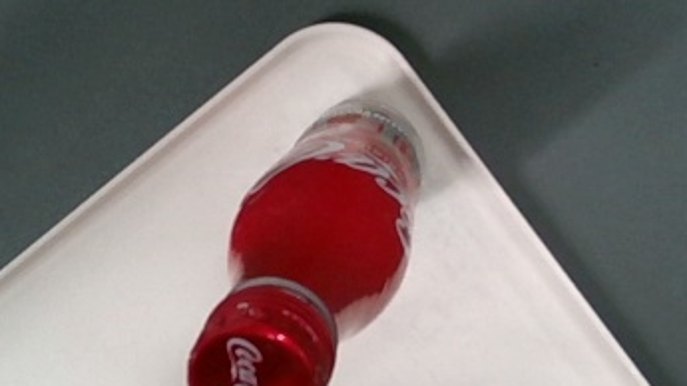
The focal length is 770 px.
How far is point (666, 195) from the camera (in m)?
0.309
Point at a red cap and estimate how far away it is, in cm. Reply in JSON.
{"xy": [261, 359], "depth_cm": 16.1}
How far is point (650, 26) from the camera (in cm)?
29.4
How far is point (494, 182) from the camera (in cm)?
30.8
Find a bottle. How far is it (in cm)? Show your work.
Location: (319, 239)
Opposite edges: (230, 246), (389, 298)
Size in pixels = sqrt((389 - 230)^2 + (298 - 246)^2) = 167 px
True size ≈ 4.6 cm
Distance = focal length * true size / size in pixels = 770 * 4.6 / 167 = 21.2 cm
